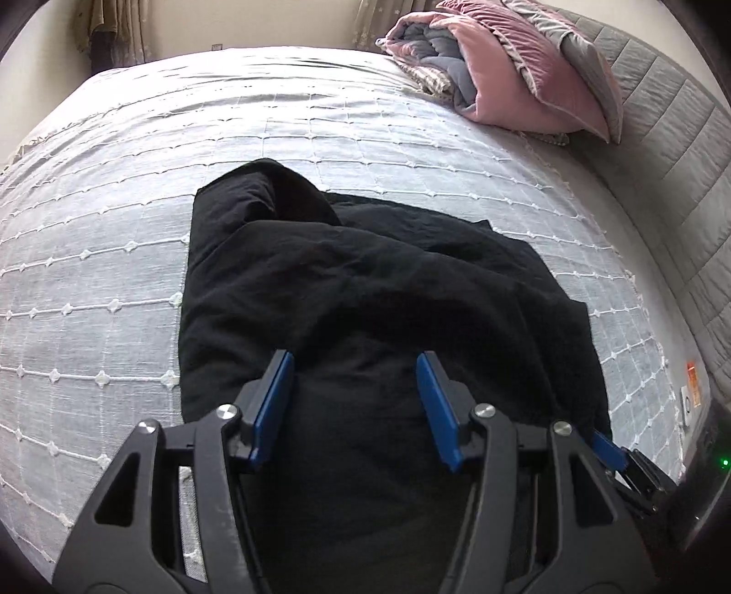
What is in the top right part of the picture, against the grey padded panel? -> It is a pile of pink and grey pillows and bedding.
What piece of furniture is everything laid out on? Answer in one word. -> Bed
Give the depth of the white quilted bedspread at 114,255 relative to the camera. Reply in plain English. -> From the lens, the white quilted bedspread at 114,255 is about 21.5 cm away.
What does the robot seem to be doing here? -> It seems to be handling or folding a piece of black clothing.
